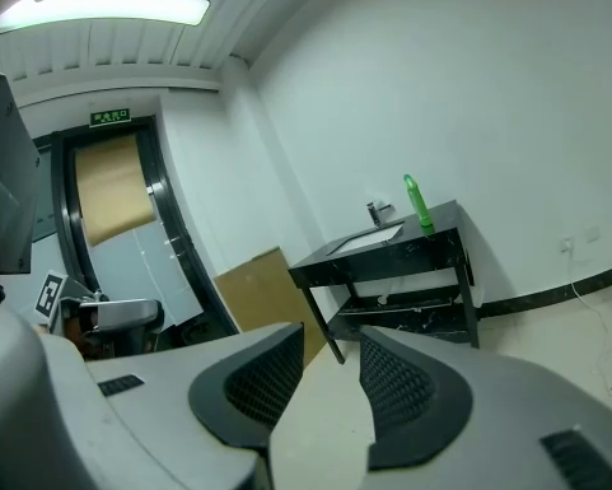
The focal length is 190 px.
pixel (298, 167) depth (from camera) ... 1.50 m
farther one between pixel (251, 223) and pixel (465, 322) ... pixel (251, 223)
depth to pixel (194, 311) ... 1.44 m
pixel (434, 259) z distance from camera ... 0.61 m
